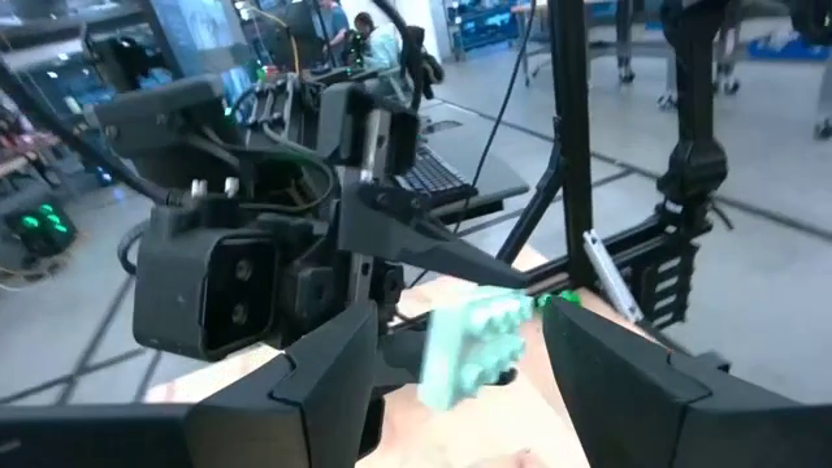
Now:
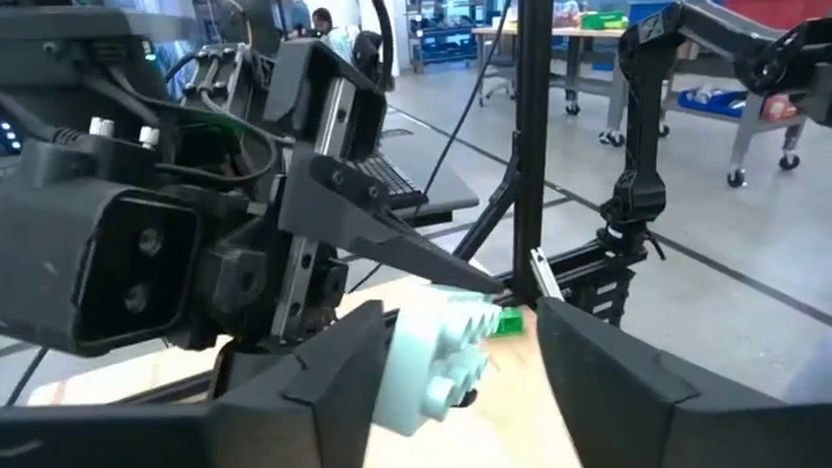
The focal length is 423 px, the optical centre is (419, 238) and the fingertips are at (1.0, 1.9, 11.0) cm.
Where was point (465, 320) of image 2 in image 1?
[485, 319]
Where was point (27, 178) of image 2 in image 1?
[157, 237]
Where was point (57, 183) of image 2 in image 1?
[176, 237]
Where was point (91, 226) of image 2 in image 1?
[204, 268]
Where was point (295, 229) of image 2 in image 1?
[352, 248]
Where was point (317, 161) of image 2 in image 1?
[364, 189]
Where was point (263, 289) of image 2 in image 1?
[333, 295]
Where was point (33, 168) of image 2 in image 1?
[159, 230]
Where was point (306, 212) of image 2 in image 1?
[359, 233]
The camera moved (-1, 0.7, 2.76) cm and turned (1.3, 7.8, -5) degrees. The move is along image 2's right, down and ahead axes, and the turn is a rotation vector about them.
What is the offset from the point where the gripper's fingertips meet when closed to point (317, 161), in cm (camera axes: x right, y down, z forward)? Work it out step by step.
Match in image 1: (364, 189)
Lens distortion: small
Without the rotation = (364, 189) rotated by (-1.3, -7.8, 5) degrees = (309, 190)
Shift in y = 190 - 161 = 29 px
Pixels from centre = 190 - 238 = -48 px
Depth = (focal length × move down - pixels from centre × move ahead) / shift = (423 × 0.7 - (-48) × 2.76) / 29 = (296.1 - (-132.48)) / 29 = 428.58 / 29 = 14.8 cm
Right of the camera = (x - centre x) × depth / focal length = (317 - 419) × 14.8 / 423 = -3.6 cm
Down from the camera = (y - centre y) × depth / focal length = (161 - 238) × 14.8 / 423 = -2.7 cm
From the fingertips = (right, down, depth) - fingertips = (-3.6, -2.7, 14.8) - (1.0, 1.9, 11.0) = (-4.6, -4.6, 3.8) cm
Would the fingertips close on that exact spot? no
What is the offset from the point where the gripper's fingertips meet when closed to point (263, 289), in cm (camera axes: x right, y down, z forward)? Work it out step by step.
Match in image 1: (333, 295)
Lens distortion: small
Without the rotation = (333, 295) rotated by (-1.3, -7.8, 5) degrees = (265, 297)
Shift in y = 297 - 289 = 8 px, too small to triangulate
Estimated depth ≈ 16.2 cm
Right of the camera = (x - centre x) × depth / focal length = (263 - 419) × 16.2 / 423 = -6.0 cm
Down from the camera = (y - centre y) × depth / focal length = (289 - 238) × 16.2 / 423 = 2.0 cm
From the fingertips = (right, down, depth) - fingertips = (-6.0, 2.0, 16.2) - (1.0, 1.9, 11.0) = (-7.0, 0.1, 5.2) cm
Would the fingertips close on that exact spot? no
